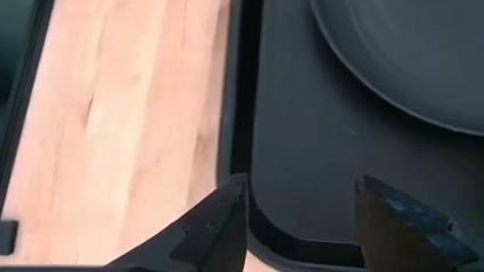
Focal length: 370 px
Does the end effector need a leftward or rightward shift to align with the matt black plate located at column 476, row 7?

right

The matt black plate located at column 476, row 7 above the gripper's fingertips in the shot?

yes

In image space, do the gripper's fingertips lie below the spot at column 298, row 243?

no

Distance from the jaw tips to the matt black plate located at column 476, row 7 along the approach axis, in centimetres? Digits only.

18.8

